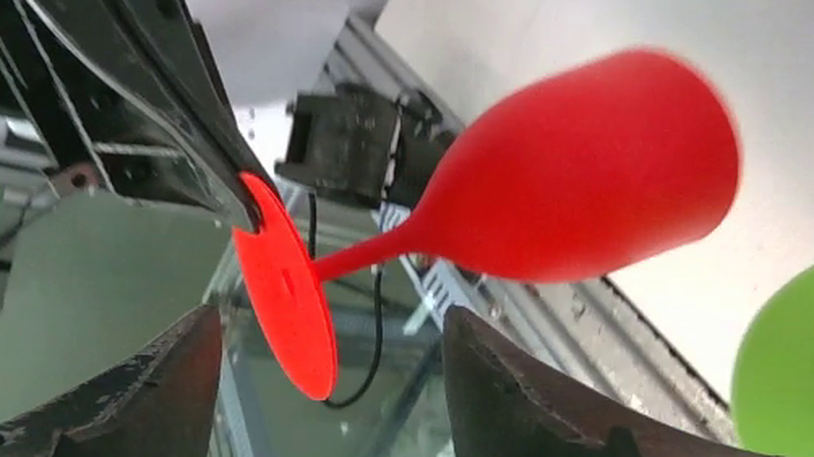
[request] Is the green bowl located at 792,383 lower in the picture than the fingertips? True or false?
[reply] True
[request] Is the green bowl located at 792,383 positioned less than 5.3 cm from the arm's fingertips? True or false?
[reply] False
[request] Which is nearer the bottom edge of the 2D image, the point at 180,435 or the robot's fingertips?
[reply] The point at 180,435
